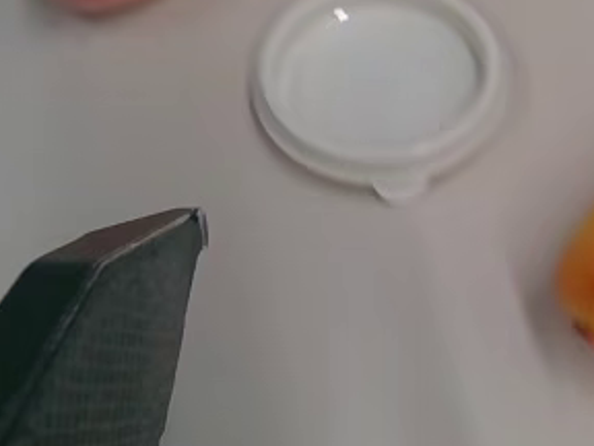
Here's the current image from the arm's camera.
Say the depth of point (586, 304). [millimeters] -> 192 millimeters
Say the depth of point (337, 81). [millimeters] -> 271 millimeters
Say the depth of point (343, 261). [millimeters] -> 247 millimeters
Say the depth of point (388, 378). [millimeters] -> 228 millimeters
Say the depth of point (518, 354). [millimeters] -> 225 millimeters
Say the depth of point (219, 50). [millimeters] -> 294 millimeters
quick q: point (463, 188) under 400 millimeters from the cam? Return a boolean. -> true
